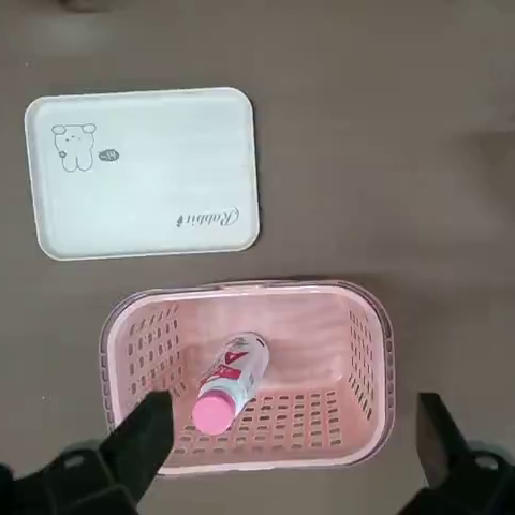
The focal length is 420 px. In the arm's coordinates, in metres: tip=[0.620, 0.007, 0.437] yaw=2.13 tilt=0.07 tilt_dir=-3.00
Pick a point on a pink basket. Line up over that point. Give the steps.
Pink basket: pixel (321, 412)
Where the gripper would land: (310, 280)
Gap right in the picture: about 0.014 m
Gap up in the picture: about -0.163 m
Picture right, in the arm's axes = (cos(yaw), sin(yaw)) = (cos(2.13), sin(2.13)) = (-0.531, 0.848)
Picture up, in the arm's axes = (-sin(yaw), cos(yaw)) = (-0.848, -0.531)
Move = gap right * picture right + gap up * picture up = 0.014 * (-0.531, 0.848) + (-0.163) * (-0.848, -0.531) = (0.131, 0.098) m
Goal = tip + move = (0.620, 0.007) + (0.131, 0.098) = (0.751, 0.105) m
Length of the move = sqrt(0.131^2 + 0.098^2) = 0.164 m
Lined up before moving (within 0.02 m)? 0.164 >= 0.02, so no
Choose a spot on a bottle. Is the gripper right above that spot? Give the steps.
Bottle: pixel (233, 378)
Where the gripper would land: (310, 280)
Gap right in the picture: about -0.079 m
Gap up in the picture: about -0.086 m
Picture right, in the arm's axes = (cos(yaw), sin(yaw)) = (cos(2.13), sin(2.13)) = (-0.531, 0.848)
Picture up, in the arm's axes = (-sin(yaw), cos(yaw)) = (-0.848, -0.531)
Move = gap right * picture right + gap up * picture up = -0.079 * (-0.531, 0.848) + (-0.086) * (-0.848, -0.531) = (0.115, -0.021) m
Goal = tip + move = (0.620, 0.007) + (0.115, -0.021) = (0.735, -0.014) m
Length of the move = sqrt(0.115^2 + (-0.021)^2) = 0.117 m
Lined up (within 0.02 m)? 0.117 >= 0.02, so no
